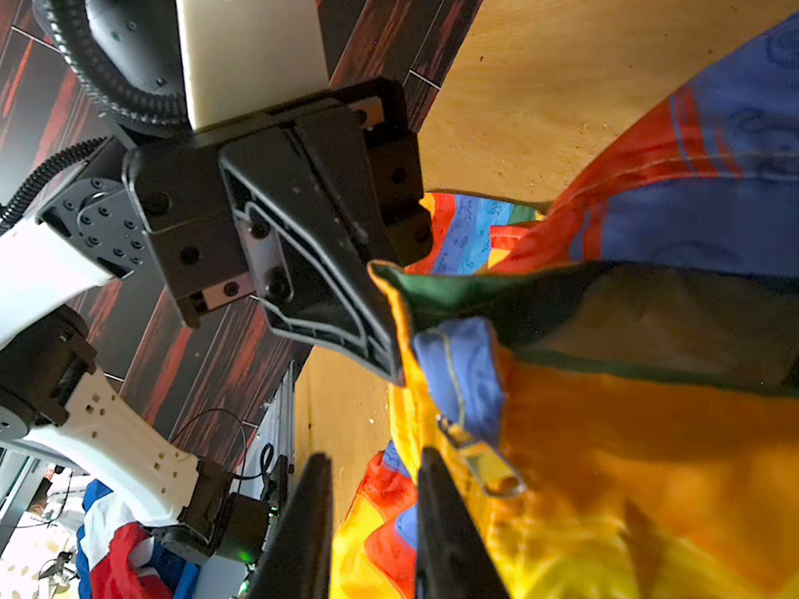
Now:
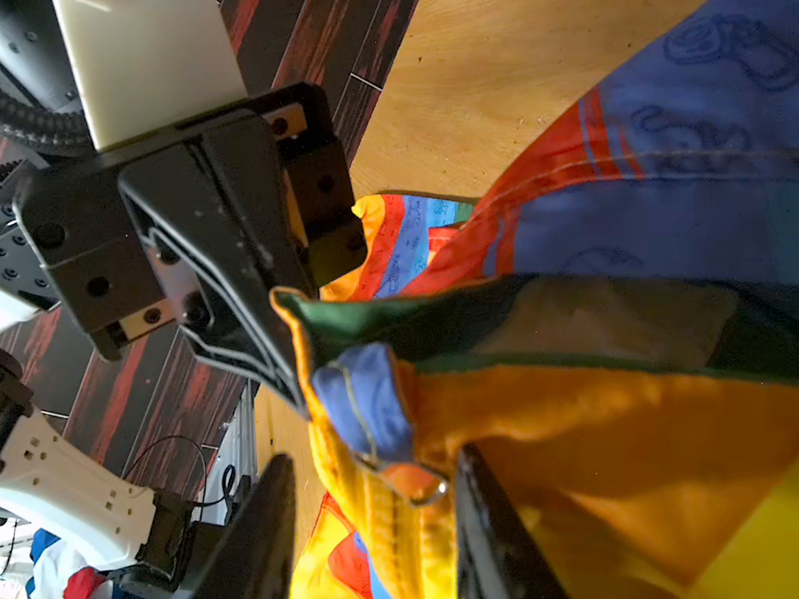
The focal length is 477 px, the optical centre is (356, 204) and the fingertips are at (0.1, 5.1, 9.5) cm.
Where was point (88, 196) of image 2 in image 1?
[188, 171]
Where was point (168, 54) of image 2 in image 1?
[268, 43]
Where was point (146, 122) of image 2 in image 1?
[240, 106]
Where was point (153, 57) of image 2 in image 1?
[255, 45]
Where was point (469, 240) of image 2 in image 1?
[552, 229]
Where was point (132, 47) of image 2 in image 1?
[239, 35]
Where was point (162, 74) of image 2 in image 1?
[260, 62]
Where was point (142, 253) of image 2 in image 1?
[233, 227]
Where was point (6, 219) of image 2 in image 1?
[93, 191]
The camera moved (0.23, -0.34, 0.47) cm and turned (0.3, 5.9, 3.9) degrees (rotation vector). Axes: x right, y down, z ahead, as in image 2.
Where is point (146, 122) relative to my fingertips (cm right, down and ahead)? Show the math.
Match in image 1: (240, 106)
Lens distortion: small, but non-square pixels can throw off triangulation
Depth by eye ≈ 14.4 cm
Right of the camera ≈ -6.4 cm
Down from the camera ≈ -2.3 cm
From the fingertips = (right, down, depth) - fingertips = (-6.4, -2.3, 14.4) - (0.1, 5.1, 9.5) = (-6.5, -7.4, 4.9) cm
Between the fingers? no
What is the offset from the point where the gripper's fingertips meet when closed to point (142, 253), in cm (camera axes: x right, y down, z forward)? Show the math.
Match in image 1: (233, 227)
Lens distortion: small, but non-square pixels can throw off triangulation
Depth by eye ≈ 15.1 cm
Right of the camera = (x - centre x) · depth / focal length = (142 - 356) · 15.1 / 477 = -6.8 cm
Down from the camera = (y - centre y) · depth / focal length = (253 - 204) · 15.1 / 477 = 1.6 cm
From the fingertips = (right, down, depth) - fingertips = (-6.8, 1.6, 15.1) - (0.1, 5.1, 9.5) = (-6.9, -3.5, 5.6) cm
Between the fingers? no
